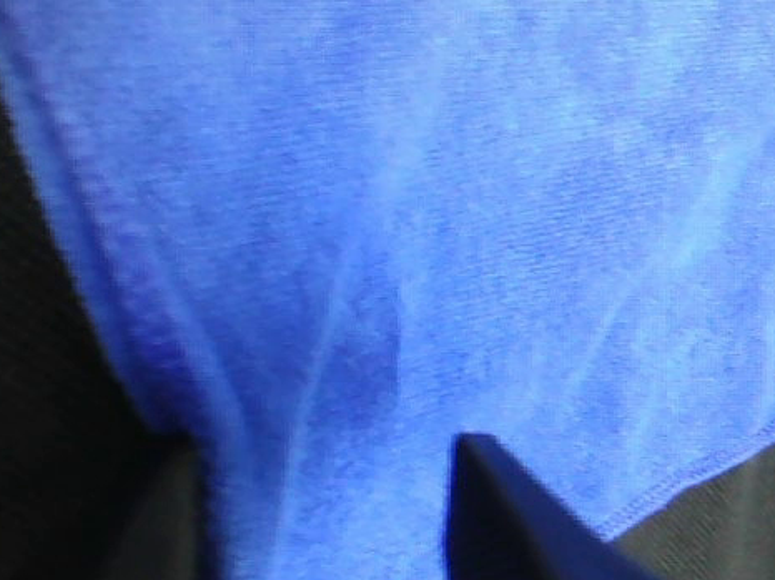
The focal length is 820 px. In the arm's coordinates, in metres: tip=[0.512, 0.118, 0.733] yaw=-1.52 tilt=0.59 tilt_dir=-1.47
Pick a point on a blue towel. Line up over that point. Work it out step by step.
Blue towel: at (393, 183)
Where the gripper would land: (285, 466)
Error right in the picture ≈ 0.021 m
Error up in the picture ≈ 0.042 m
Picture right, in the arm's axes = (cos(yaw), sin(yaw)) = (cos(-1.52), sin(-1.52)) = (0.051, -0.999)
Picture up, in the arm's axes = (-sin(yaw), cos(yaw)) = (0.999, 0.051)
Move = error right * picture right + error up * picture up = 0.021 * (0.051, -0.999) + 0.042 * (0.999, 0.051) = (0.043, -0.019) m
Target = tip + move = (0.512, 0.118) + (0.043, -0.019) = (0.555, 0.099) m
Distance to move = sqrt(0.043^2 + (-0.019)^2) = 0.047 m
Lined up before the move (within 0.02 m)? 0.047 >= 0.02, so no
